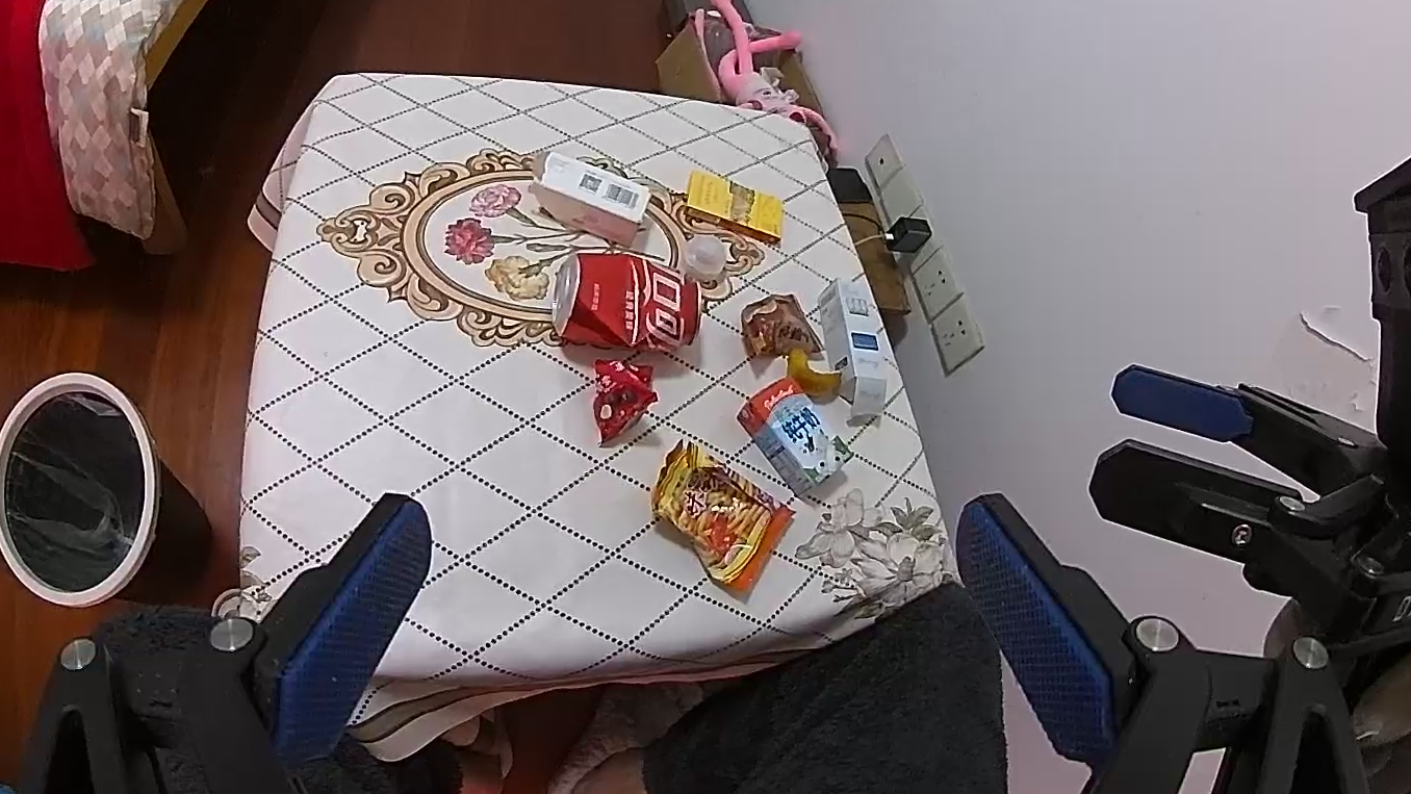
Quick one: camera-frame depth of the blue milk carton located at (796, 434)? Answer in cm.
approximately 48.5 cm

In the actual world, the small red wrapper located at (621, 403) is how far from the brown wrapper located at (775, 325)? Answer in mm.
approximately 157 mm

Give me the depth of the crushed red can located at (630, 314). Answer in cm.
approximately 48.2 cm

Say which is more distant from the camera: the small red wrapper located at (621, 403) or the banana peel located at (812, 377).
the banana peel

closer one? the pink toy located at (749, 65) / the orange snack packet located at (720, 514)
the orange snack packet

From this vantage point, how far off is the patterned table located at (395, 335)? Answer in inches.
approximately 17.8 in

